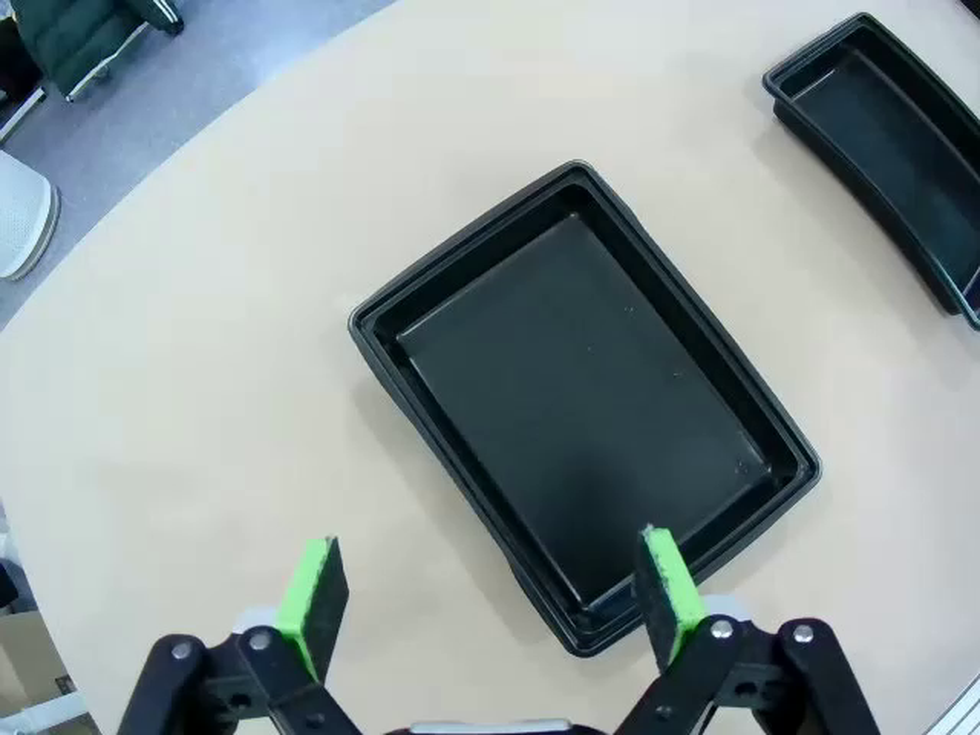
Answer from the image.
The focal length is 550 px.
<question>the tray at (576, 389) how wide
A: 254 mm B: 134 mm C: 70 mm</question>
<answer>B</answer>
